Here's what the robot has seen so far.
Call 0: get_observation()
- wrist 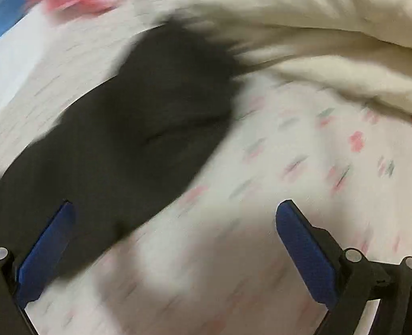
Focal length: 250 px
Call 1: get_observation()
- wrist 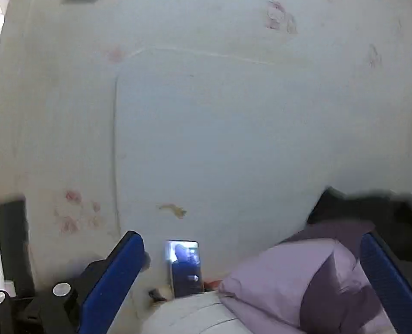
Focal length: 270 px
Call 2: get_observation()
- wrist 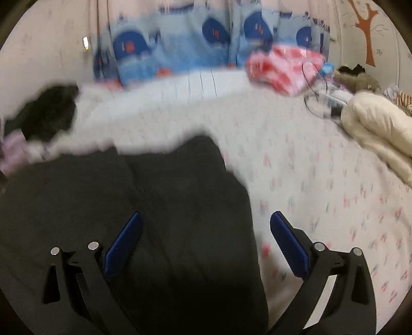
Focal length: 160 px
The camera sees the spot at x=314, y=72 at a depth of 19.3 inches.
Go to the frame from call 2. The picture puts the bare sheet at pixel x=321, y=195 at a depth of 6.4 inches.
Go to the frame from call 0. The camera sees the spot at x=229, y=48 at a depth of 6.6 inches.
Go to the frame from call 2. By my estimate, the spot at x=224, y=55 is 31.3 inches from the camera.
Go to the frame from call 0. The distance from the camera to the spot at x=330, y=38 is 5.2 inches.
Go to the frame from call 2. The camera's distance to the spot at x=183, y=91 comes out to 22.9 inches.
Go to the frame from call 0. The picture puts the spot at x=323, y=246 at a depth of 3.2 inches.
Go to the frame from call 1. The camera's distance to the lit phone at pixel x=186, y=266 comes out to 24.0 inches.
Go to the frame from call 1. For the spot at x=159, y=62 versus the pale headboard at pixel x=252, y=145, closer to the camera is the spot at x=159, y=62.
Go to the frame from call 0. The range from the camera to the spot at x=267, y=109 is 6.4 inches.
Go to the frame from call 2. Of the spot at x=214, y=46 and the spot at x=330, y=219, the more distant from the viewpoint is the spot at x=214, y=46.
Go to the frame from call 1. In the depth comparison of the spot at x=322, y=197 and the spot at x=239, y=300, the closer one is the spot at x=239, y=300.
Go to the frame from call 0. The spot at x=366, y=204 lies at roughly 4.6 inches from the camera.
